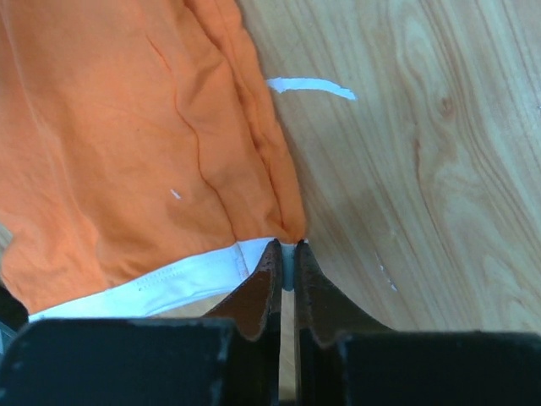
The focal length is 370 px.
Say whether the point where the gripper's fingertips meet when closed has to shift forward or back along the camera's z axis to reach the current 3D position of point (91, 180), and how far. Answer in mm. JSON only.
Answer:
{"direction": "forward", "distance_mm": 23}

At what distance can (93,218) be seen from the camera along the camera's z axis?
0.578 ft

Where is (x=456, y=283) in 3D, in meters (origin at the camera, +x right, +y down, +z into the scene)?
(0.068, 0.029, 0.128)

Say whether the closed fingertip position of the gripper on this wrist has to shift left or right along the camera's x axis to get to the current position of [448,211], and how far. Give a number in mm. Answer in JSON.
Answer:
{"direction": "right", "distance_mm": 51}

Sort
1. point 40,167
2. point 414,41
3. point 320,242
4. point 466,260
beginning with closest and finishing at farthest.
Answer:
point 414,41 < point 466,260 < point 320,242 < point 40,167

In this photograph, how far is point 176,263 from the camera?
0.173 meters

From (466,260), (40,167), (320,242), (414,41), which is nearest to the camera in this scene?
(414,41)

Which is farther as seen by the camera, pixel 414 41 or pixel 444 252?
pixel 444 252

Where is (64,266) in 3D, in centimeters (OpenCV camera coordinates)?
(-11.4, 3.5, 20.9)

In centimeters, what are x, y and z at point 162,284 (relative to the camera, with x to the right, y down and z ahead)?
(-5.2, 4.0, 18.0)

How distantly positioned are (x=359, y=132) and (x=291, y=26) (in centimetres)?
4.0

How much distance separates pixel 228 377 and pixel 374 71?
10.3 cm

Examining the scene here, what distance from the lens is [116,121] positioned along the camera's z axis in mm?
158

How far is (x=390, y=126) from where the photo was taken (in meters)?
0.115

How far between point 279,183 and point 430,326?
83 mm

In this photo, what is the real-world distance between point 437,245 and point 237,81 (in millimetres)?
92

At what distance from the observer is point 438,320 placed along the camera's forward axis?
138 mm

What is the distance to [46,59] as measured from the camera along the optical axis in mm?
159

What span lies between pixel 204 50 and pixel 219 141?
3.2 cm

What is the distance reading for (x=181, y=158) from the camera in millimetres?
151

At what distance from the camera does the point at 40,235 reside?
20.6 cm

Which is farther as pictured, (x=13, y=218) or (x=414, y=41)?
(x=13, y=218)

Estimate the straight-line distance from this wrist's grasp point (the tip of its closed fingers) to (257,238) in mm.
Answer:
14

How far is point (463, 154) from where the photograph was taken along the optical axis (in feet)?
0.358

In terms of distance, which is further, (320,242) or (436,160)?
(320,242)

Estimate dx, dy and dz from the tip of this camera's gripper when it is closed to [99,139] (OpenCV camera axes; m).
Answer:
(-0.083, -0.047, 0.015)
